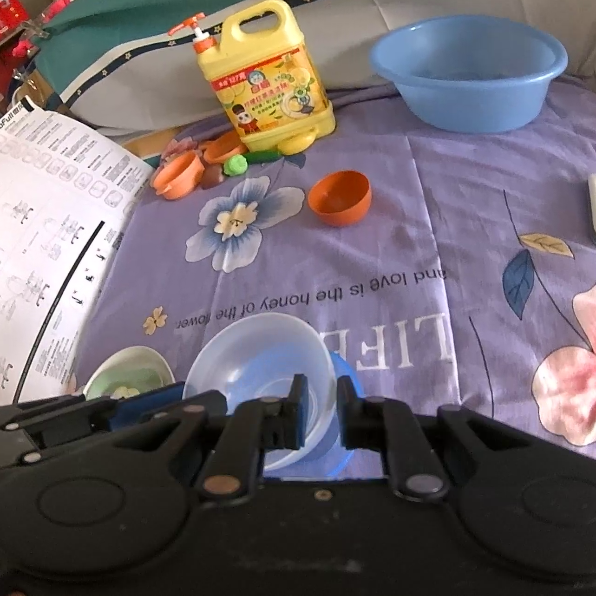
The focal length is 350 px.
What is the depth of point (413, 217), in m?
0.332
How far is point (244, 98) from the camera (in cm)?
42.5
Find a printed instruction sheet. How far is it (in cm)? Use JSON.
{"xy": [34, 220], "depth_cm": 46.6}
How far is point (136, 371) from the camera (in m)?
0.328
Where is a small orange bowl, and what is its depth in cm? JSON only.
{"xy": [338, 199], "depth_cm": 36.6}
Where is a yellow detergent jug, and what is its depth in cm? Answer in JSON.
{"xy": [263, 77], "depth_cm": 39.8}
